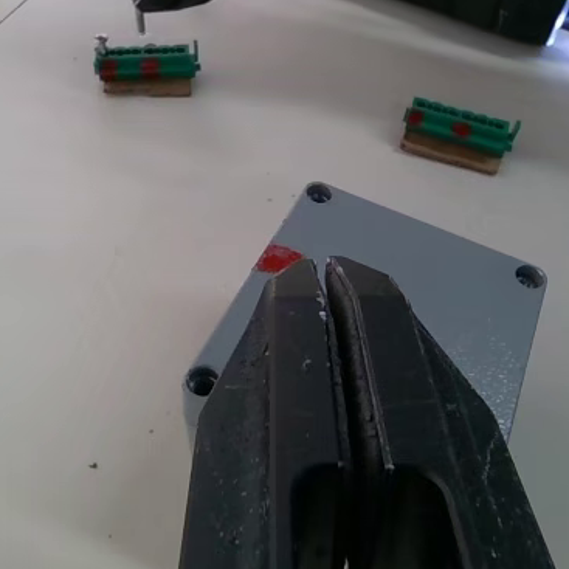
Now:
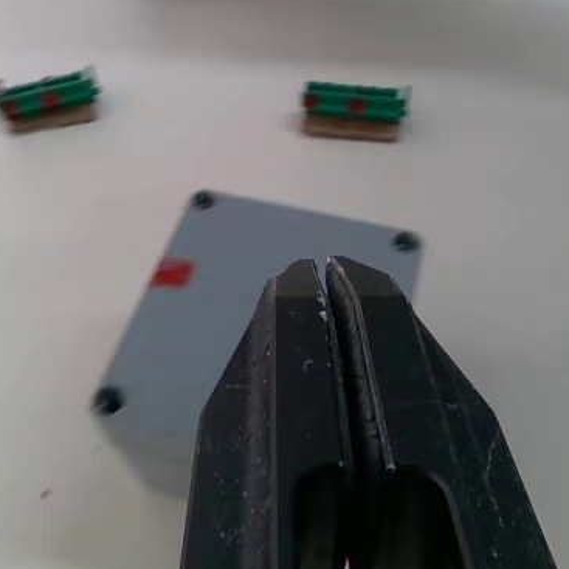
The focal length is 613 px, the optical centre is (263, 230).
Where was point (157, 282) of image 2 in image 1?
[262, 268]
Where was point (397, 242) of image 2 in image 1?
[517, 274]
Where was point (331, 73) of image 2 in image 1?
[435, 93]
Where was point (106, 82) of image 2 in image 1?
[204, 61]
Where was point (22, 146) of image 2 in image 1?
[116, 110]
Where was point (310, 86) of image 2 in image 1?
[417, 102]
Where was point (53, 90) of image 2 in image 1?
[155, 58]
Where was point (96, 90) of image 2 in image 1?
[198, 67]
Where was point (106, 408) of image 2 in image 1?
[193, 390]
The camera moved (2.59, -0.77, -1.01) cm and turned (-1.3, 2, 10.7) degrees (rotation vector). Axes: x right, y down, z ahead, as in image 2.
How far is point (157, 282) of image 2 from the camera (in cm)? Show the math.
In image 1: (262, 268)
Lens distortion: small
Corrected for the turn = (262, 268) rotated by (1.3, -2, -10.7) degrees = (247, 256)
Disparity in x = 247 - 157 = 90 px
Pixels from centre = 247 - 263 = -16 px
Depth = (focal length * move right - pixels from centre * move ahead) / disparity = (613 * 2.59 - (-16) * (-1.01)) / 90 = (1587.67 - 16.16) / 90 = 1571.51 / 90 = 17.5 cm
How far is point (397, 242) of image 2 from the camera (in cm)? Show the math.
In image 1: (517, 274)
Lens distortion: small
Corrected for the turn = (517, 274) rotated by (1.3, -2, -10.7) degrees = (495, 214)
Disparity in x = 495 - 397 = 98 px
Pixels from centre = 495 - 263 = 232 px
Depth = (focal length * move right - pixels from centre * move ahead) / disparity = (613 * 2.59 - 232 * (-1.01)) / 98 = (1587.67 - (-234.32)) / 98 = 1821.99 / 98 = 18.6 cm
